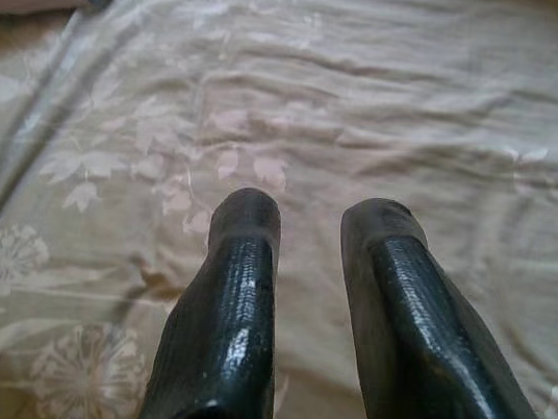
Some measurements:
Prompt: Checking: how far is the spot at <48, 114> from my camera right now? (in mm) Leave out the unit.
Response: 404

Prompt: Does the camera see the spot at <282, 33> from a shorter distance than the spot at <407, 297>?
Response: No.

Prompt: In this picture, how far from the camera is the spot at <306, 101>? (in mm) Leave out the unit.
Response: 434

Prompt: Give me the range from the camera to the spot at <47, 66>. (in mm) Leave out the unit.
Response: 433

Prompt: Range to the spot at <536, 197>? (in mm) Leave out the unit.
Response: 388

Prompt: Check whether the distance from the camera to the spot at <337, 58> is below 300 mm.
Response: No.

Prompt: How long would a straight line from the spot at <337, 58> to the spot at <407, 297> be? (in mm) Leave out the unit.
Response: 452

